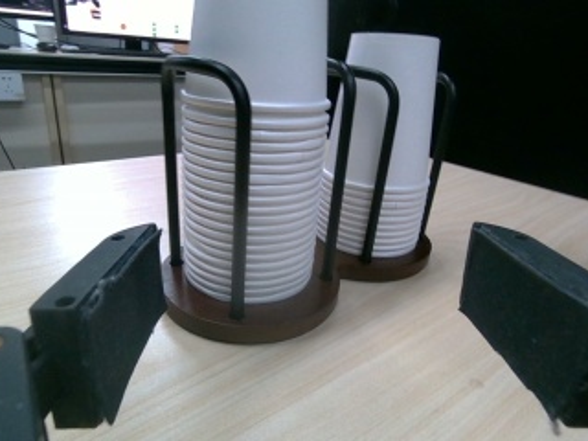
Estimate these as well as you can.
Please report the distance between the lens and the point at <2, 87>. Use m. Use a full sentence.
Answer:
Looking through the camera, the point at <2, 87> is about 1.223 m away.
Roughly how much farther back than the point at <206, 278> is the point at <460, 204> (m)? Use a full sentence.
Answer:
The point at <460, 204> sits deeper in the scene than the point at <206, 278>, by 0.218 m.
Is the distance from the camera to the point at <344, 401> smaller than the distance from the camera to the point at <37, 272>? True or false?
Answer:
true
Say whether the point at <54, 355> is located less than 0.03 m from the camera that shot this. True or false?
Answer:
false
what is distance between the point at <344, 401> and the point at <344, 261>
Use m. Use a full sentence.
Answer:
The vector from the point at <344, 401> to the point at <344, 261> has a length of 0.106 m.
